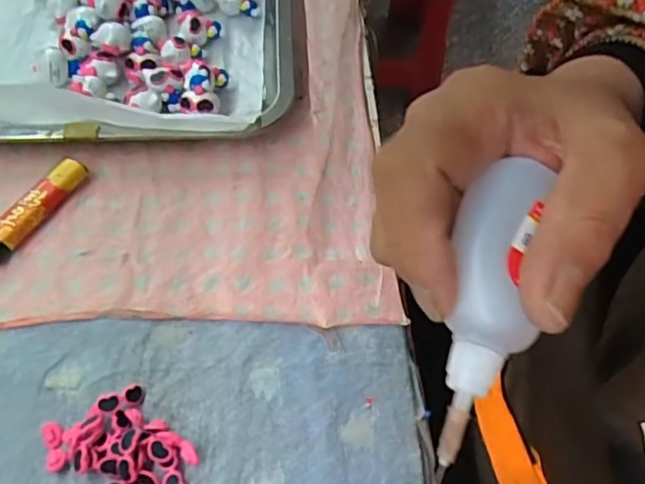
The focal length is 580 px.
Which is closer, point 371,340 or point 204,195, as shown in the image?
point 371,340

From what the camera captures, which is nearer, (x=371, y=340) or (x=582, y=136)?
(x=582, y=136)

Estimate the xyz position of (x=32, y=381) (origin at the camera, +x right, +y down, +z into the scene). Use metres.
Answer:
(-0.153, 0.073, 0.300)

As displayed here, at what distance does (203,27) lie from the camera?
16.57 inches

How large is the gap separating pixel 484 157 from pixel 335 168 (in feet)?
0.663

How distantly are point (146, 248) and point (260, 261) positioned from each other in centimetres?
6.8

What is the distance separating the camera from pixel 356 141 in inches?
15.87

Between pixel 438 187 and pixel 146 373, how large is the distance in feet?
0.649

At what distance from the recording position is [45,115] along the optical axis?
14.70 inches

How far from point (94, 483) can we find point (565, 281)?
0.231 meters

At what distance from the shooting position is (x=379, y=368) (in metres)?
0.313

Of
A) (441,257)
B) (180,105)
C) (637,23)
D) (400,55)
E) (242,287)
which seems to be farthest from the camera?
(400,55)

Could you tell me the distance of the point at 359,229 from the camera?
36.7cm

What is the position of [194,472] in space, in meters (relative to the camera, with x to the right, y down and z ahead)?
(-0.062, 0.111, 0.278)

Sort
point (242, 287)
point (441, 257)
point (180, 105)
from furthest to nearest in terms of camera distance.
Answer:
point (180, 105)
point (242, 287)
point (441, 257)

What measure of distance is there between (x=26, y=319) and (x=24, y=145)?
0.127 metres

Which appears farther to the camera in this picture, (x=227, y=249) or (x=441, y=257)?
(x=227, y=249)

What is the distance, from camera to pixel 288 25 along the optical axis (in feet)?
1.394

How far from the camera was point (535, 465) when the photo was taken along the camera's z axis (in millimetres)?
319

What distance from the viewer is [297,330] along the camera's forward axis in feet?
1.059

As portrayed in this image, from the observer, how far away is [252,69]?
42.1cm

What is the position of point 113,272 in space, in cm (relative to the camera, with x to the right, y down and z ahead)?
(-12.2, 1.8, 33.6)
